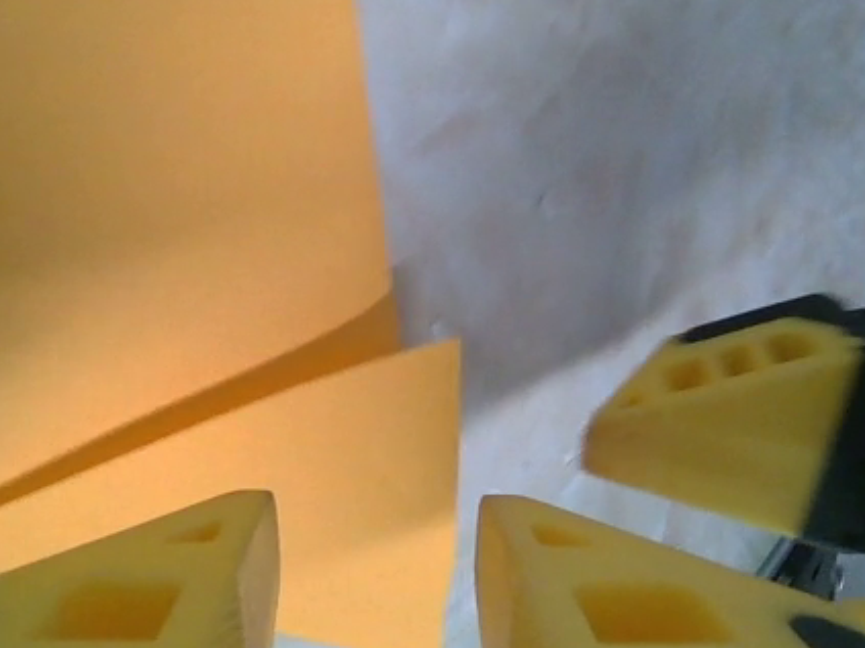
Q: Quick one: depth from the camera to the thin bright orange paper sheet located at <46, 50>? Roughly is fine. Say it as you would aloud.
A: five inches
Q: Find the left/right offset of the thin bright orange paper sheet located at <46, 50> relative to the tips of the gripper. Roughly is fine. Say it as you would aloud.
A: two inches to the left
